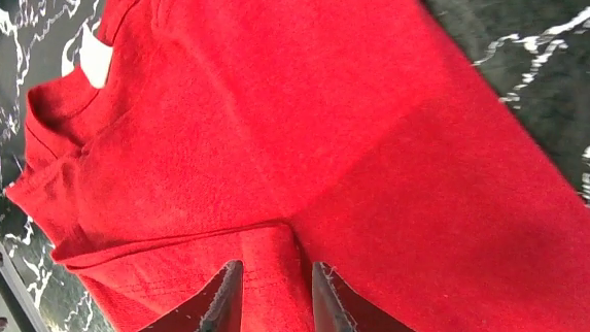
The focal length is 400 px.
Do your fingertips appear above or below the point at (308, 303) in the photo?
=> In the photo, the fingertips are above the point at (308, 303).
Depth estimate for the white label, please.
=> Approximately 8.2 inches.
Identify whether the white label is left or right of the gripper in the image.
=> Left, I think.
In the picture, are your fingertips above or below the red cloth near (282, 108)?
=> In the picture, the fingertips are below the red cloth near (282, 108).
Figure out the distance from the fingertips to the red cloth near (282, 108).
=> That's about 2.6 inches.
